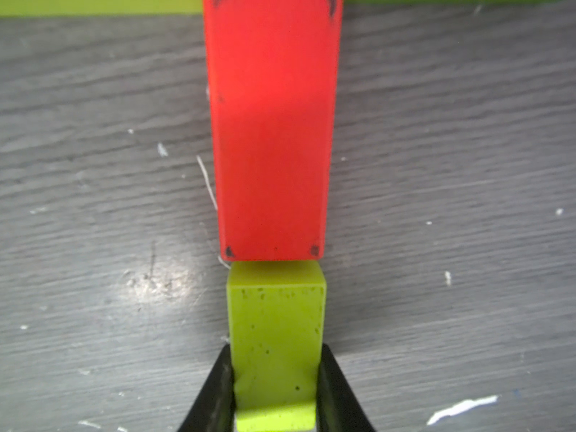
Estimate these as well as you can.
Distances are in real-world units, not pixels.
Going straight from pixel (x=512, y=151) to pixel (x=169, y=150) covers 4.1 inches.
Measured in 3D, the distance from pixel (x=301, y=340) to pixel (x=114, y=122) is 3.2 inches.
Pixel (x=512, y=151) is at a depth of 3.1 inches.
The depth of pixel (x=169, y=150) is 2.7 inches.
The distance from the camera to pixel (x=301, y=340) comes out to 2.9 inches.
